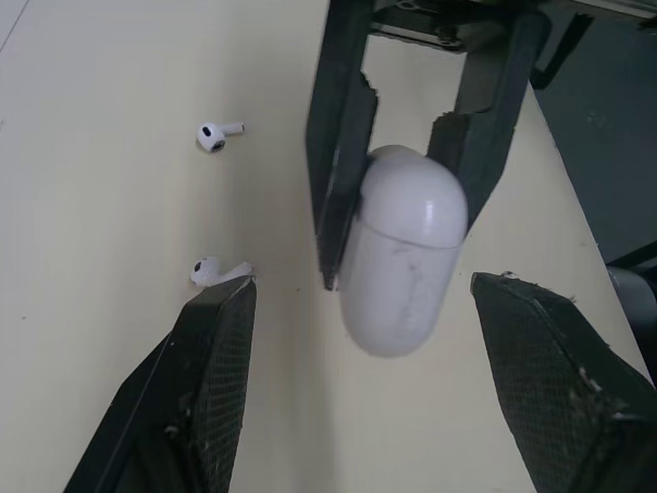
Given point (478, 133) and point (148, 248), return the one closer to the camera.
point (478, 133)
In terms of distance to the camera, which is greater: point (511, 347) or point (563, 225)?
point (563, 225)
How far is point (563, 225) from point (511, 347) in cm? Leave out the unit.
22
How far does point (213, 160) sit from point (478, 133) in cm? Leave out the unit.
19
